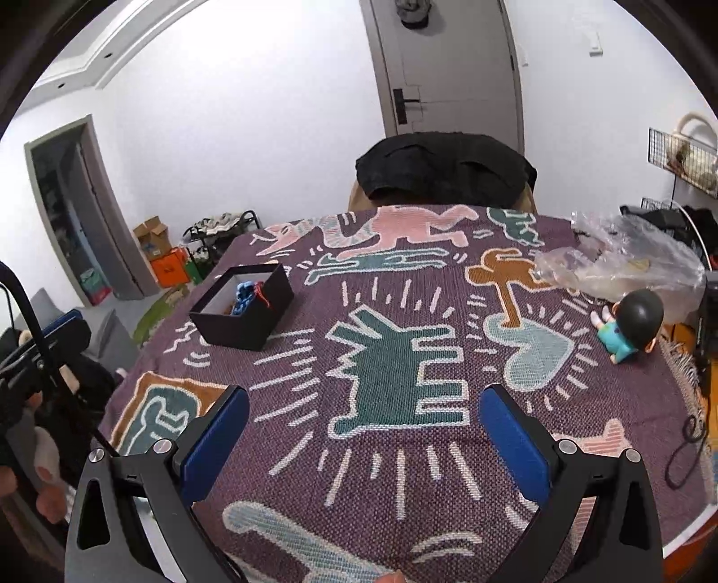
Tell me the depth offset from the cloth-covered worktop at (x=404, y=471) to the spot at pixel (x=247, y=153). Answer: 1379mm.
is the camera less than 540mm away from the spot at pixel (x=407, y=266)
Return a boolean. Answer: True
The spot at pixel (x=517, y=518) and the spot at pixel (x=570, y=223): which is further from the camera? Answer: The spot at pixel (x=570, y=223).
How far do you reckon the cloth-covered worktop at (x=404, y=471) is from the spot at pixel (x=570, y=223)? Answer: 551mm.
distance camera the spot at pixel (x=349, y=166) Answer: 1606mm.
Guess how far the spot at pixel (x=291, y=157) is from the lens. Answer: 1586mm.
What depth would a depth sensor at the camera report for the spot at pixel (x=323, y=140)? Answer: 1505mm.
